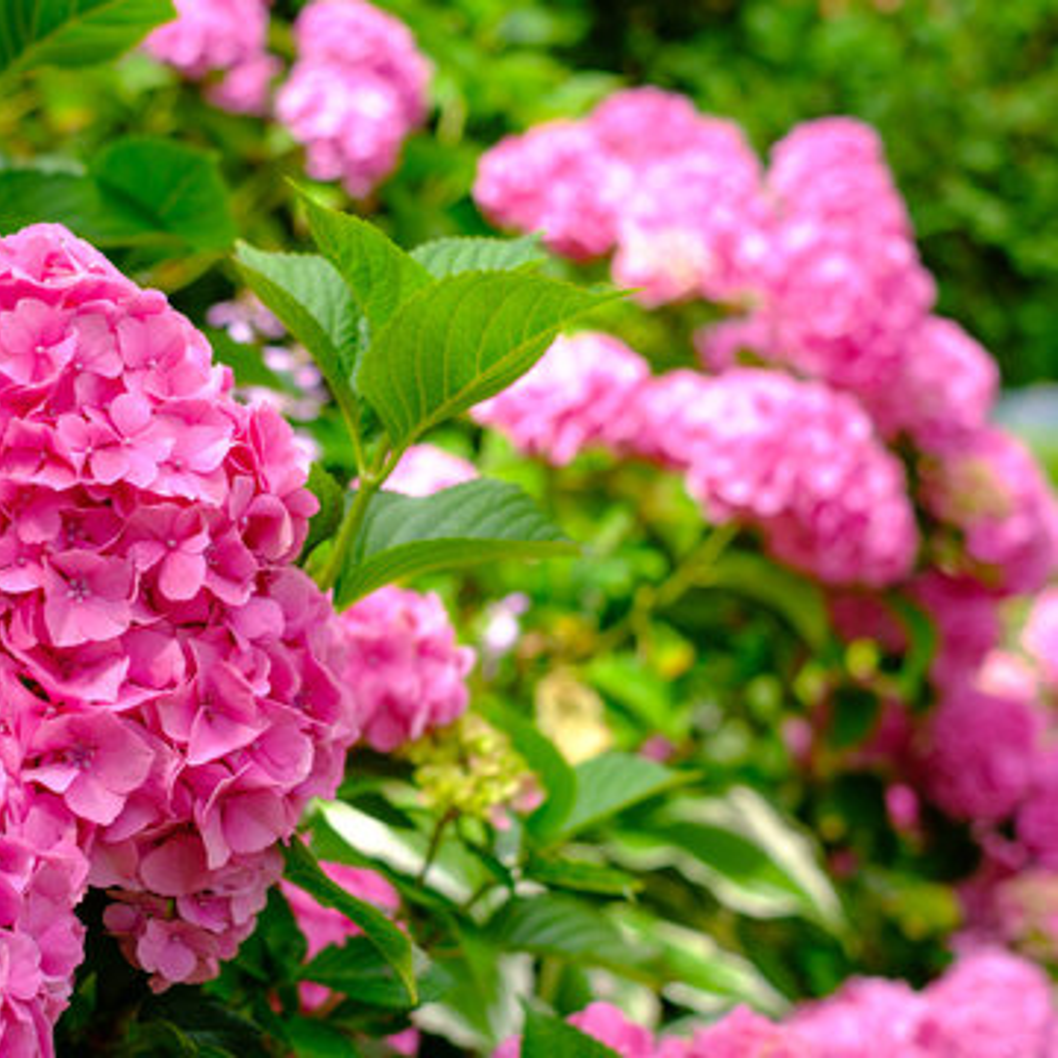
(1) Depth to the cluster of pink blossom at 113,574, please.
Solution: about 79.0 centimetres
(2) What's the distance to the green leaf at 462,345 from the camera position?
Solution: about 86.4 centimetres
